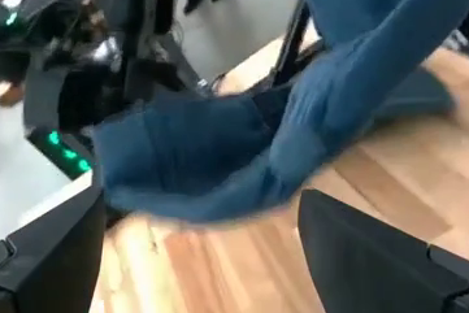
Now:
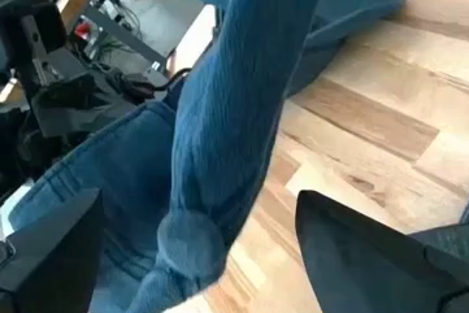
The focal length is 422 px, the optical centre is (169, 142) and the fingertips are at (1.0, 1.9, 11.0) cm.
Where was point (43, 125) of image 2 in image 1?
[127, 86]
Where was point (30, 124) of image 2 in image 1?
[113, 81]
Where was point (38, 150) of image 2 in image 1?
[109, 105]
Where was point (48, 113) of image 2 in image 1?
[136, 79]
